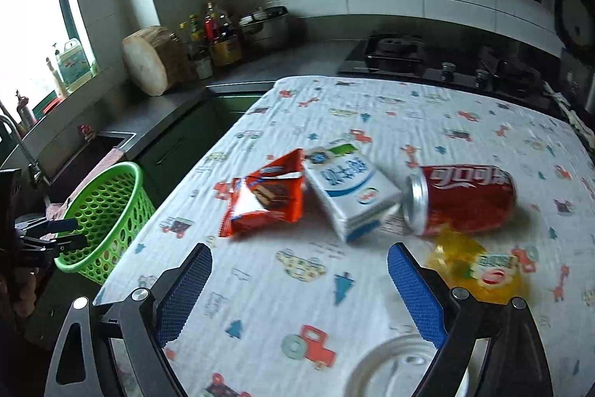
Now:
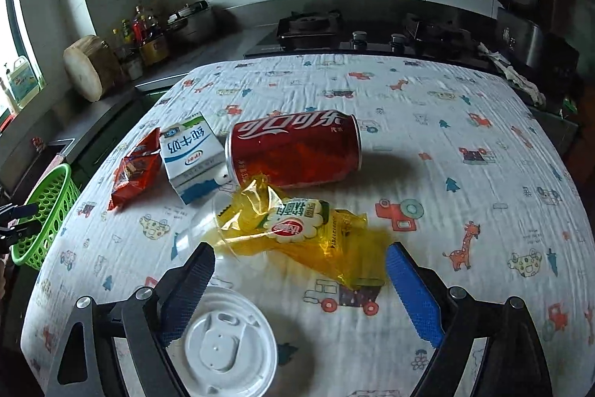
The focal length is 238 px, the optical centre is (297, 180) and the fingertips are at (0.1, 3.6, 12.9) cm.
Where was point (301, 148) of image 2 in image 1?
[482, 202]
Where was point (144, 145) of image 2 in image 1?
[280, 166]
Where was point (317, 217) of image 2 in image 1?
[514, 268]
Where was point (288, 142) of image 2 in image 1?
[475, 196]
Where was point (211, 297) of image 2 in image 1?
[402, 343]
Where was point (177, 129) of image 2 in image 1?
[325, 155]
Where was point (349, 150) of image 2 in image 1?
[510, 206]
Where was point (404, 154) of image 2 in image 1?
[522, 204]
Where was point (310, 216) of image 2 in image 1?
[509, 267]
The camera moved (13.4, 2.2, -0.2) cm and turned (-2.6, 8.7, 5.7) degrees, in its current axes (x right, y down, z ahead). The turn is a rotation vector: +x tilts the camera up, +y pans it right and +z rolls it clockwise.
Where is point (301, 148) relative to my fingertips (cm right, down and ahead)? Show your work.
Match in image 1: (482, 202)
Lens distortion: too large to triangulate
Depth by eye ≈ 18.6 cm
Right of the camera = (x − centre x) × depth ÷ focal length = (301 − 297) × 18.6 ÷ 238 = 0.3 cm
Down from the camera = (y − centre y) × depth ÷ focal length = (148 − 180) × 18.6 ÷ 238 = -2.5 cm
Offset = (right, down, depth) − fingertips = (0.3, -2.5, 18.6) − (0.1, 3.6, 12.9) = (0.2, -6.1, 5.7) cm
Would the fingertips close on that exact spot? no
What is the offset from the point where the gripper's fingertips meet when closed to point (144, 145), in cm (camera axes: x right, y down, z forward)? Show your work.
Match in image 1: (280, 166)
Lens distortion: too large to triangulate
Depth by eye ≈ 25.0 cm
Right of the camera ≈ -19.2 cm
Down from the camera ≈ -4.4 cm
Offset = (right, down, depth) − fingertips = (-19.2, -4.4, 25.0) − (0.1, 3.6, 12.9) = (-19.3, -8.0, 12.1) cm
Would the fingertips close on that exact spot? no
